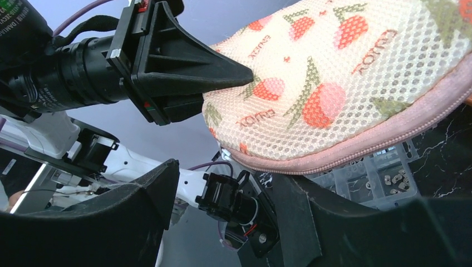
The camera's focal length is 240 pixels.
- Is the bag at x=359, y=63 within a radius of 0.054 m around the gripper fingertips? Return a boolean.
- false
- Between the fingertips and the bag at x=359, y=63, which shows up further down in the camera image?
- the fingertips
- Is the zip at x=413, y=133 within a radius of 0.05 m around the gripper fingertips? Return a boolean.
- false
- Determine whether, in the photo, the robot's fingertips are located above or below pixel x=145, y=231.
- above
